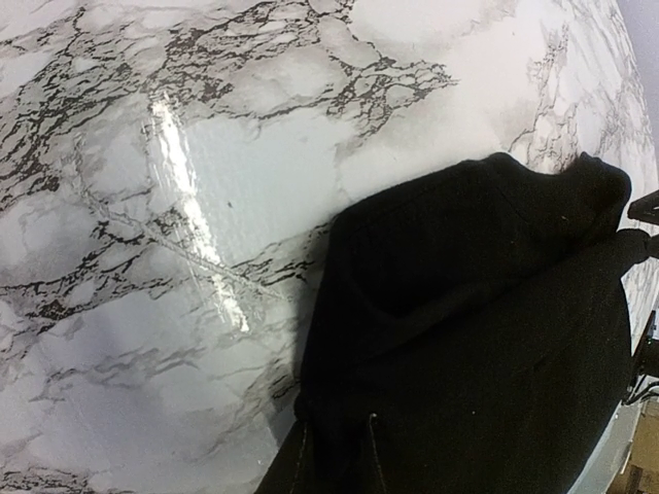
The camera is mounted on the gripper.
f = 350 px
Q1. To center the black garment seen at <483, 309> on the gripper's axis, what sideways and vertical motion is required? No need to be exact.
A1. right by 2 inches / up by 0 inches

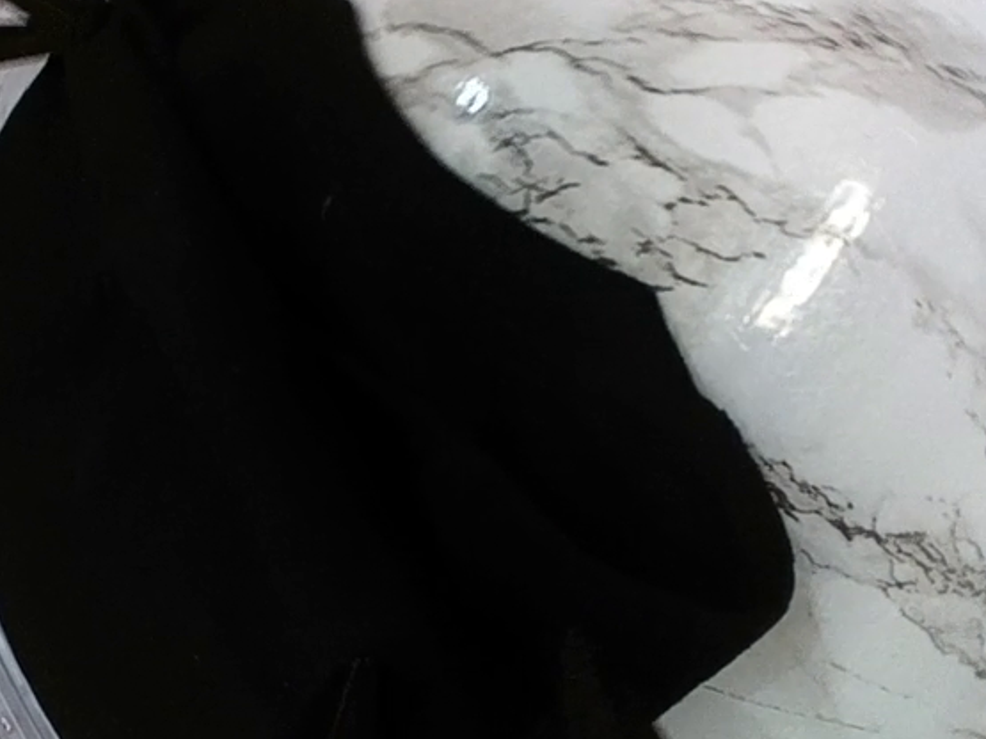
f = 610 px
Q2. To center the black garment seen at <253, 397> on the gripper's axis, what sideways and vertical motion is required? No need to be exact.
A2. left by 2 inches / up by 1 inch

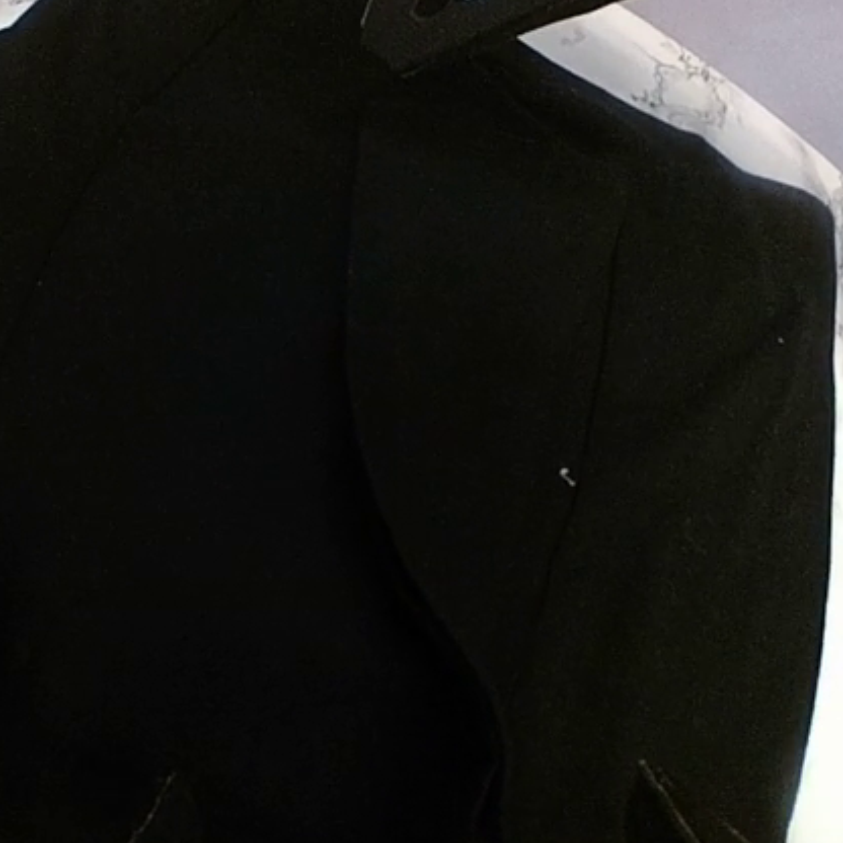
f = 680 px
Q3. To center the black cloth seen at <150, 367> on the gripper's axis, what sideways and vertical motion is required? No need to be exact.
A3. left by 2 inches / up by 2 inches

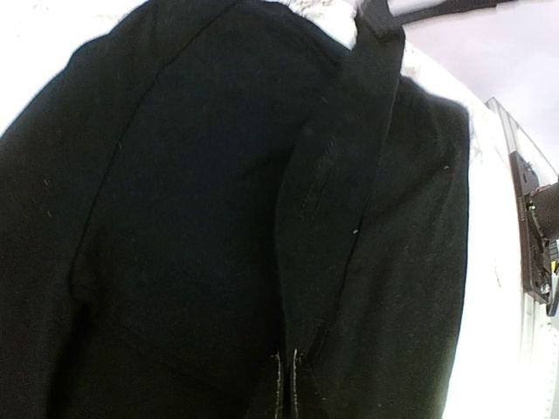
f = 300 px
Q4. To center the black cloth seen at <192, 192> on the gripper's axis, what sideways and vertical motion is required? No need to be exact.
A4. left by 2 inches / up by 2 inches

